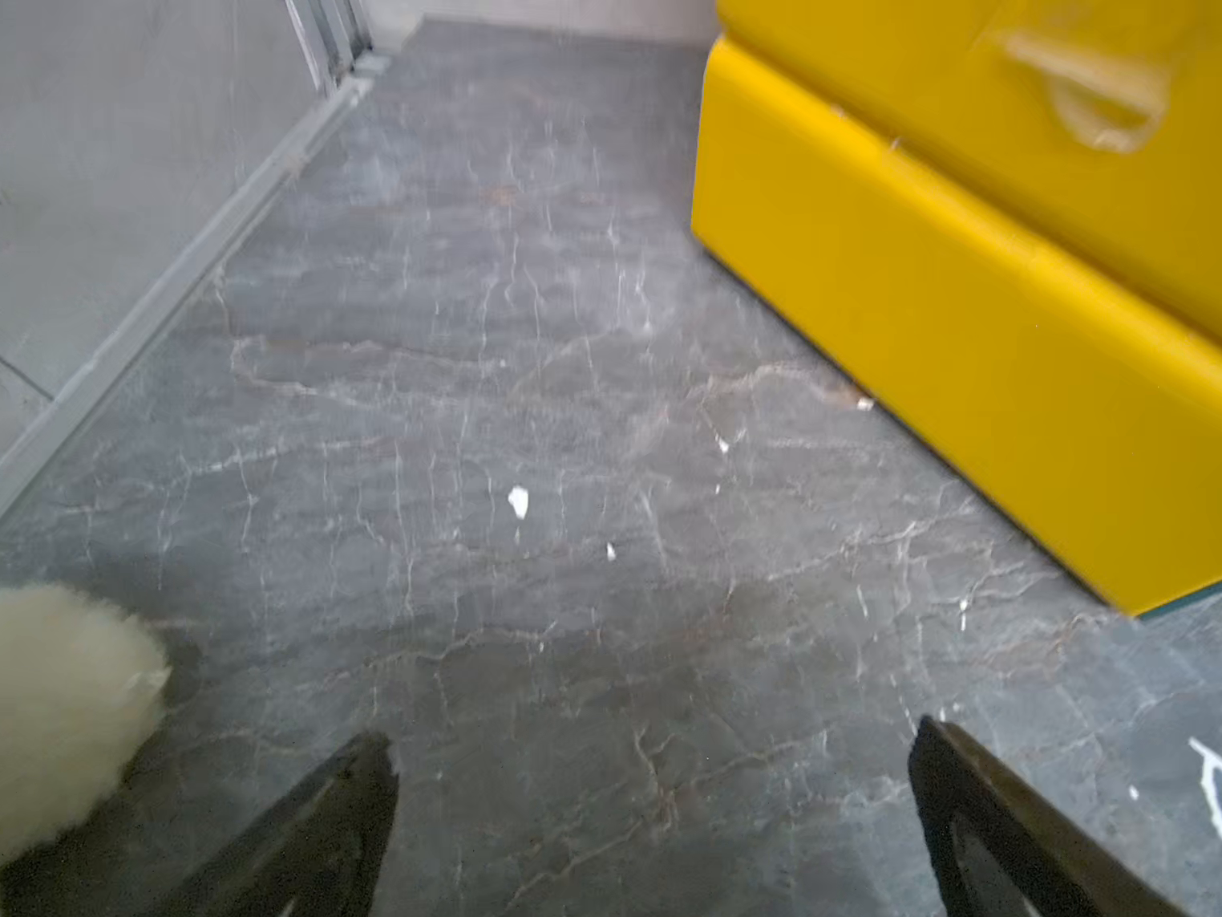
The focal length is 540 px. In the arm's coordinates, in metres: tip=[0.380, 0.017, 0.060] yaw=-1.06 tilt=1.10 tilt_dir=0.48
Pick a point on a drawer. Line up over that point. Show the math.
Drawer: pixel (1205, 142)
Spot straight below the gripper: (648, 799)
Error right in the image ≈ 0.101 m
Error up in the image ≈ 0.088 m
Image right, in the arm's axes = (cos(yaw), sin(yaw)) = (cos(-1.06), sin(-1.06)) = (0.489, -0.872)
Image up, in the arm's axes = (-sin(yaw), cos(yaw)) = (0.872, 0.489)
Move = error right · image right + error up · image up = 0.101 · (0.489, -0.872) + 0.088 · (0.872, 0.489) = (0.126, -0.045) m
New position = tip + move = (0.380, 0.017) + (0.126, -0.045) = (0.506, -0.028) m
Distance to move = √(0.126² + (-0.045)²) = 0.134 m
Lined up before moving (within 0.02 m)? 0.134 ≥ 0.02, so no
